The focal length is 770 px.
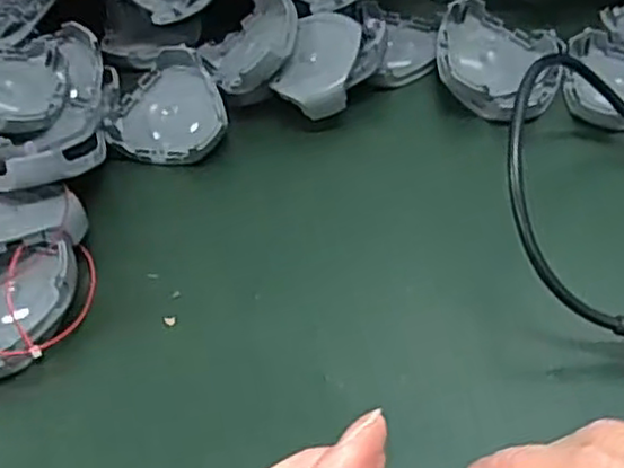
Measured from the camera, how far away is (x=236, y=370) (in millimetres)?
417

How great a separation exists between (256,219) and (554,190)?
0.648 feet

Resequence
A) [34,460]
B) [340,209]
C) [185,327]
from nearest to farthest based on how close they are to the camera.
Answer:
[34,460] → [185,327] → [340,209]

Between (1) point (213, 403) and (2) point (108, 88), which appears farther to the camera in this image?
(2) point (108, 88)

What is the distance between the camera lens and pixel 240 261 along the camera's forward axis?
0.456 metres

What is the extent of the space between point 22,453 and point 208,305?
123mm

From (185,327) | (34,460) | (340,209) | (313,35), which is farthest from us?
(313,35)

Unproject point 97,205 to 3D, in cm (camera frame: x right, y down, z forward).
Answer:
(-13.7, -1.8, 49.0)

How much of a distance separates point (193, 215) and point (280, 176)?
0.202ft

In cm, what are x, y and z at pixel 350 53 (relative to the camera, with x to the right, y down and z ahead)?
(2.6, -12.1, 51.4)

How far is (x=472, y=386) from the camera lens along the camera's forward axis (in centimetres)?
39.9

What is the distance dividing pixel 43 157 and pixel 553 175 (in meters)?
0.321

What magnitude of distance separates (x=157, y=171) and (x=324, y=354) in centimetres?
17.8

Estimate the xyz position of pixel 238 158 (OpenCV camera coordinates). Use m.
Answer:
(-0.049, -0.050, 0.508)

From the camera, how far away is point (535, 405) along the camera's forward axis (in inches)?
15.46

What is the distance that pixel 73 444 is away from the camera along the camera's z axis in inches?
15.59

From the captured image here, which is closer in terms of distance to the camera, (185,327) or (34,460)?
(34,460)

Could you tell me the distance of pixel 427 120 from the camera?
522mm

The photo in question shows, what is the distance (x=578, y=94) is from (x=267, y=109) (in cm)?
20.9

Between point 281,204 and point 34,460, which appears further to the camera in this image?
point 281,204

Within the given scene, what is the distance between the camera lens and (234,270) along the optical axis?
17.79 inches

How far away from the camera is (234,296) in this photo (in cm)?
44.1

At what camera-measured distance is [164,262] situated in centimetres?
45.9
